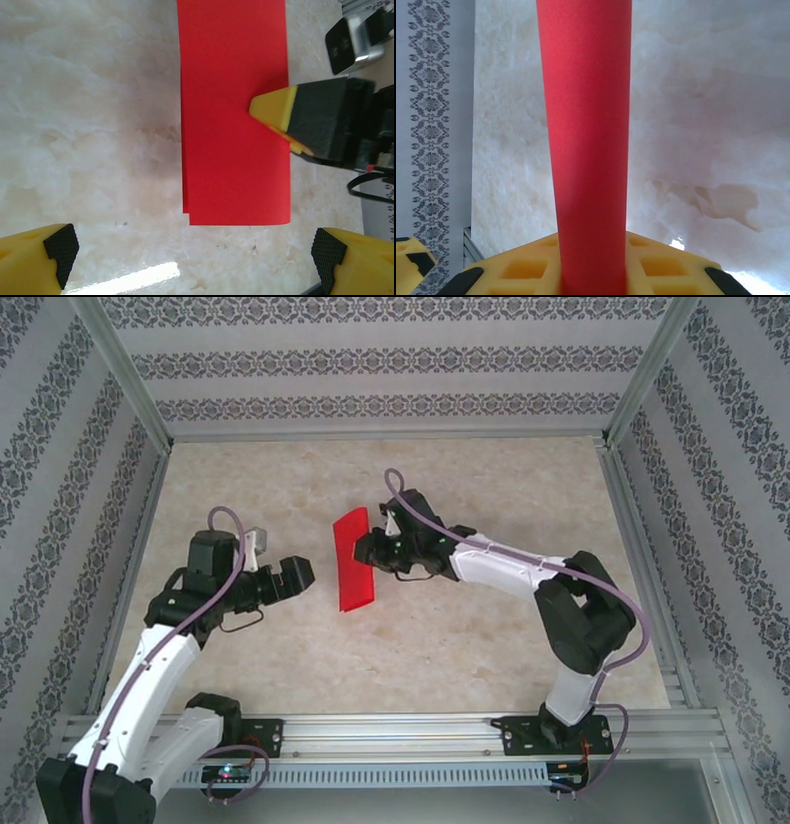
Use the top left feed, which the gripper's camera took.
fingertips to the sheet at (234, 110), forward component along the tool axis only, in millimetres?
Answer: 125 mm
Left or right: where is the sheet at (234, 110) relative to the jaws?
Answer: right
